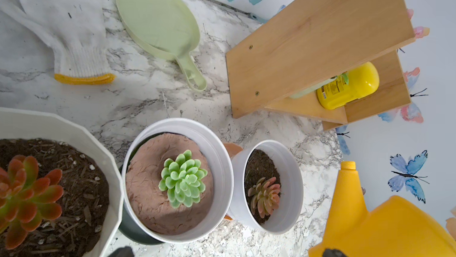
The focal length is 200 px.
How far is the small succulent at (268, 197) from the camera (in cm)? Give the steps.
Real size ≈ 4.3 cm
Opposite edges: (251, 198), (279, 197)
Apparent size = √((279 − 251)² + (198 − 197)²) = 28 px
Distance from the camera = focal length × real size ÷ apparent size = 200 × 4.3 ÷ 28 = 30.7 cm
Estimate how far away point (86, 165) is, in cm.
20.7
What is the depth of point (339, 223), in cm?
22.8
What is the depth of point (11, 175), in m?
0.158
